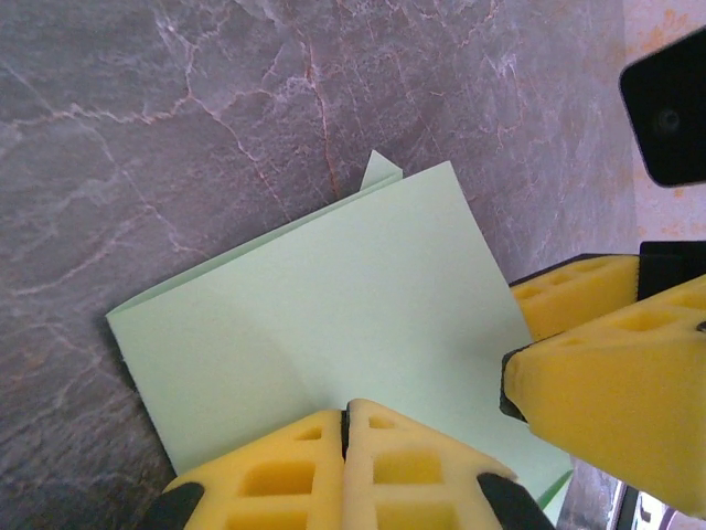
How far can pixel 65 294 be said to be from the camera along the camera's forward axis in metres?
0.061

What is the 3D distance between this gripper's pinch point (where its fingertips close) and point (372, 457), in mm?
25

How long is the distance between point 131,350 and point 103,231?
0.019 m

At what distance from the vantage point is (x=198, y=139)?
77mm

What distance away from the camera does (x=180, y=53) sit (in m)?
0.075

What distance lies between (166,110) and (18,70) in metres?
0.020

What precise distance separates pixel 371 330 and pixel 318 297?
16mm

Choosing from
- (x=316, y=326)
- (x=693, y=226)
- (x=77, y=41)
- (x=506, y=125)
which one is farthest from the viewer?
(x=693, y=226)

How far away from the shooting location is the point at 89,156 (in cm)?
6.4

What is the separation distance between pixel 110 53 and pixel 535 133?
20.3cm

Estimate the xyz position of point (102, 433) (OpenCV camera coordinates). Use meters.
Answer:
(-0.037, 0.025, 0.064)

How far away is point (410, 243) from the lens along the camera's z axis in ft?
0.353

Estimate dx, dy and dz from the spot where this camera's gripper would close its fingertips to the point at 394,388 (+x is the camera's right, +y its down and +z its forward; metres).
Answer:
(0.010, -0.006, 0.008)

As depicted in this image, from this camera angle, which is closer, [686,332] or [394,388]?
[686,332]

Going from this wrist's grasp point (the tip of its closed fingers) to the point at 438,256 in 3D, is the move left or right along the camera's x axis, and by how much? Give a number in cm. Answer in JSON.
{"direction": "right", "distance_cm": 2.2}

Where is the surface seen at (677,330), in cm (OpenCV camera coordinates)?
(6.2, 1.2, 8.0)

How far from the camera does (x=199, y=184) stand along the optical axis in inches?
3.03

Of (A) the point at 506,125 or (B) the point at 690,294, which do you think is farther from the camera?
(A) the point at 506,125

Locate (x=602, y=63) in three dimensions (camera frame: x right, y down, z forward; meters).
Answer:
(0.207, -0.164, 0.349)

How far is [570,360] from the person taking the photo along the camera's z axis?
0.085 m

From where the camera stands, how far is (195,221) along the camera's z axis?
0.077 meters

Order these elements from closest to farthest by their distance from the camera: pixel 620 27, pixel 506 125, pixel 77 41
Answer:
1. pixel 77 41
2. pixel 506 125
3. pixel 620 27

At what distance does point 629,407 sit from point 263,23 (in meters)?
0.103

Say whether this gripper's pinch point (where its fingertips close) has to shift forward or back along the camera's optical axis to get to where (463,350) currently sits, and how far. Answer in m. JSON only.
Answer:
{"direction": "forward", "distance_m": 0.019}

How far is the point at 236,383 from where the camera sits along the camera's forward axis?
7.8 centimetres

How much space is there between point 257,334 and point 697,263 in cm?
13.0

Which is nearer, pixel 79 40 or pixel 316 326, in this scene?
pixel 79 40
